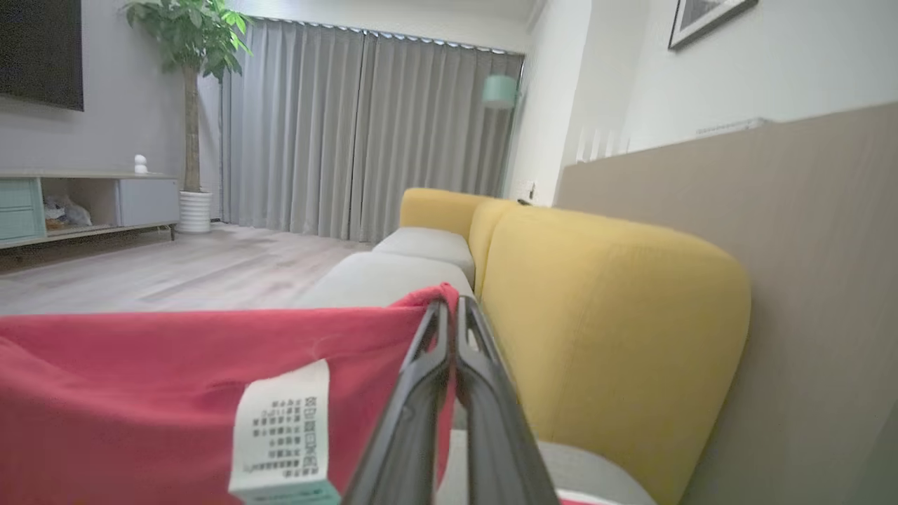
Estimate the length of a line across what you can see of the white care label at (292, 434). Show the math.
Physical size ≈ 2.5 cm
Endpoints: (233, 440), (328, 432)
Apparent size = √((328 - 233)² + (440 - 432)²) = 95 px
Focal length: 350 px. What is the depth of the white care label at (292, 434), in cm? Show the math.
Distance = focal length × physical size / apparent size = 350 × 2.5 / 95 = 9.2 cm
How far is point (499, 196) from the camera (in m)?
3.58
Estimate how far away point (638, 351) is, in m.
0.53
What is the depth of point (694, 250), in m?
0.53
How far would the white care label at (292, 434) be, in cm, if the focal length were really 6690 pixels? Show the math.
Distance = focal length × physical size / apparent size = 6690 × 2.5 / 95 = 176.1 cm
